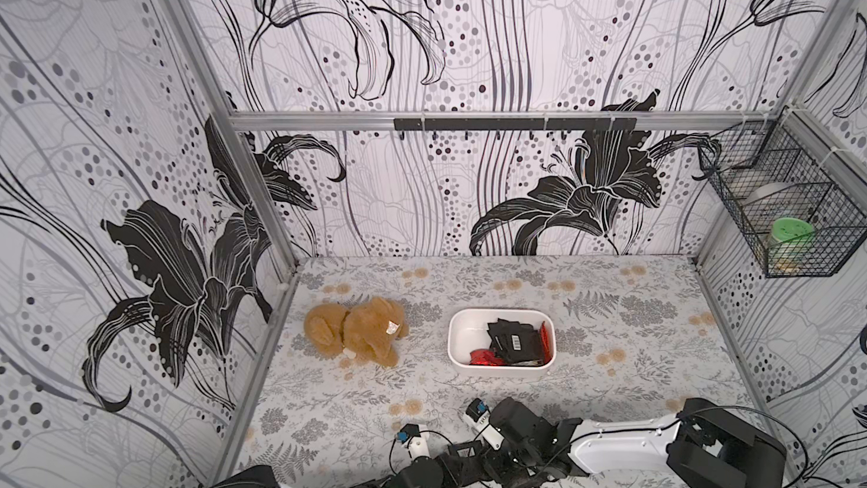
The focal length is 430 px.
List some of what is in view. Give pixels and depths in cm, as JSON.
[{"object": "red foil tea bag", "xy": [477, 356], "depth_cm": 100.2}, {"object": "white plastic storage box", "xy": [467, 328], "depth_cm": 106.7}, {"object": "brown plush dog toy", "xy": [372, 330], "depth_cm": 94.3}]
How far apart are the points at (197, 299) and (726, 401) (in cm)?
113.6
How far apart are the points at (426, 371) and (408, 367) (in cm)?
4.8
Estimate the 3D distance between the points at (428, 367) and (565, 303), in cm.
39.6
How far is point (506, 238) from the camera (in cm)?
122.3
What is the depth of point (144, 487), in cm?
74.1
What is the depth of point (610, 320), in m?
1.103
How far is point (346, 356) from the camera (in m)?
1.035
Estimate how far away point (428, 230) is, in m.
1.199
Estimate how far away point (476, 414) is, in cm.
79.2
